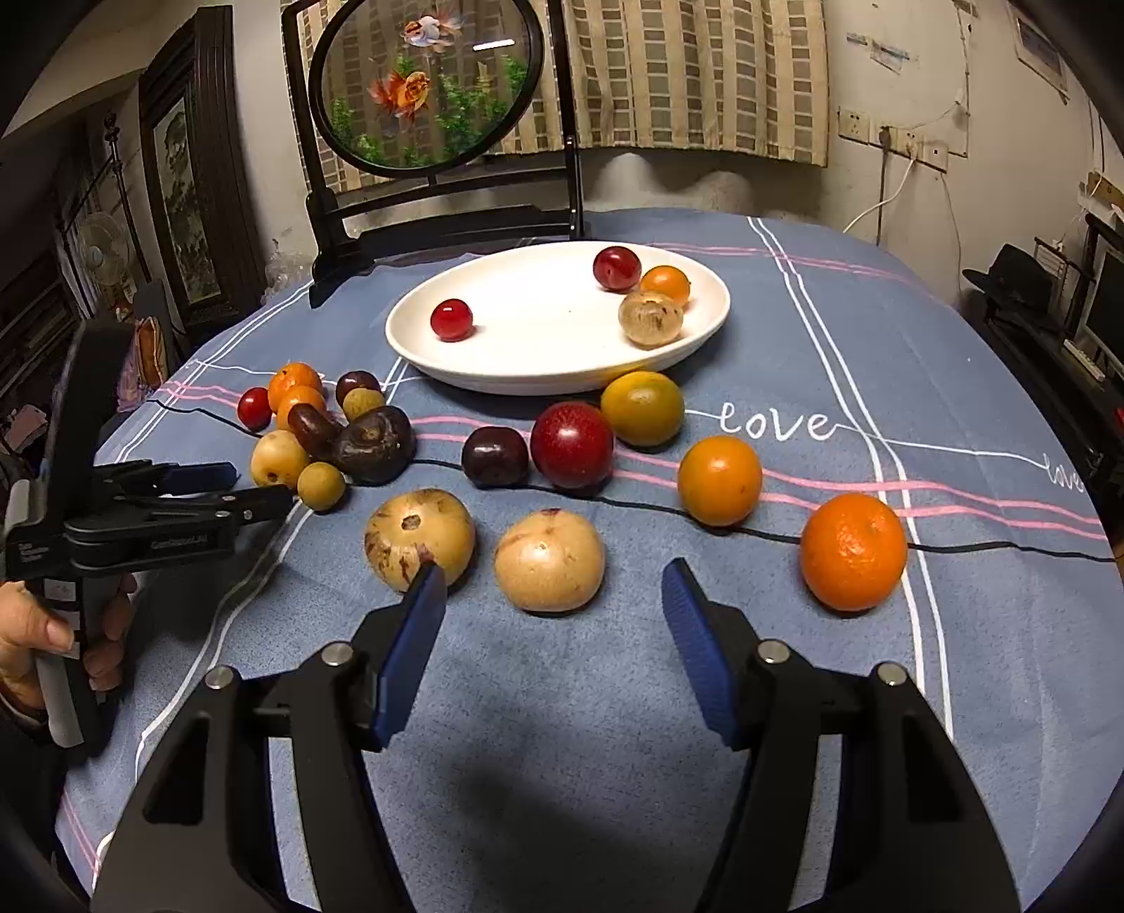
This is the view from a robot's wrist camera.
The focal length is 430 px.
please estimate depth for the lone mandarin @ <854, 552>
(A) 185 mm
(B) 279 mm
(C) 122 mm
C
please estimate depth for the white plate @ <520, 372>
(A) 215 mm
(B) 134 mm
A
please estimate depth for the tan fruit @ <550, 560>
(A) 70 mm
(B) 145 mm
B
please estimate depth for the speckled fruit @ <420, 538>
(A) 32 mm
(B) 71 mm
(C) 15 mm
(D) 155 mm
D
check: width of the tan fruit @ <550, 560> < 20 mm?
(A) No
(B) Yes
A
